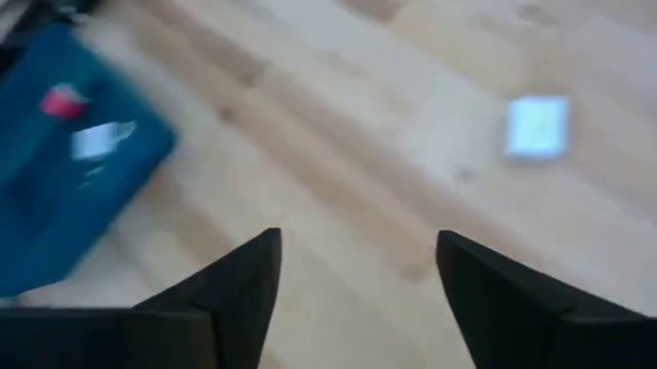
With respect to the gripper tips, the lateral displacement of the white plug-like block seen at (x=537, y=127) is 15.3 centimetres right.
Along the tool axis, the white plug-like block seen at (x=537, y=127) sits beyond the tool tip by 16.4 centimetres.
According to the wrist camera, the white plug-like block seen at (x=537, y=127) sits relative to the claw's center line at 0.8 centimetres up.
